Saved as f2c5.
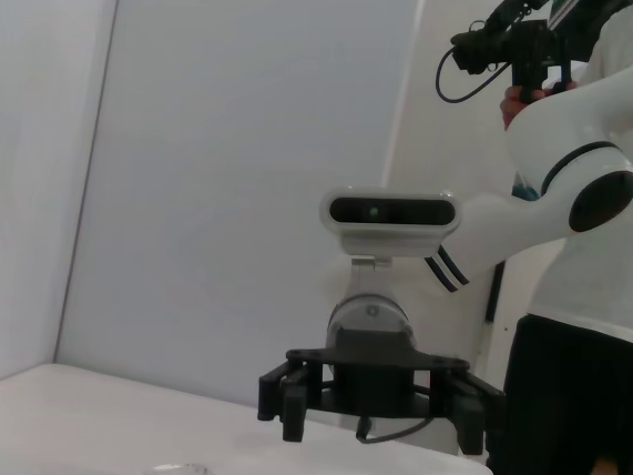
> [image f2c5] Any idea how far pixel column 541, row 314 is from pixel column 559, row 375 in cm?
9.3
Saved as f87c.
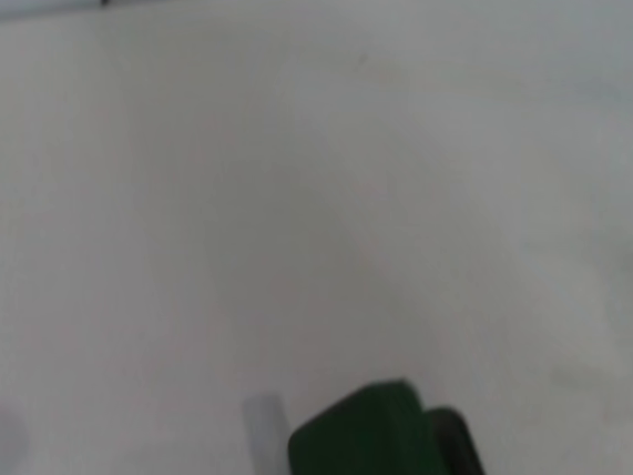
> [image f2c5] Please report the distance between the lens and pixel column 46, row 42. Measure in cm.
73.6
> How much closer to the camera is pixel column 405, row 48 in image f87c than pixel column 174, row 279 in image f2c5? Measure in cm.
39.2
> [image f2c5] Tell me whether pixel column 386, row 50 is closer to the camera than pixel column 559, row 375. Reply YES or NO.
YES
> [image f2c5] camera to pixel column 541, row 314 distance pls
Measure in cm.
104.7
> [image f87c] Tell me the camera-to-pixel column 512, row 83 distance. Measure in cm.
47.2
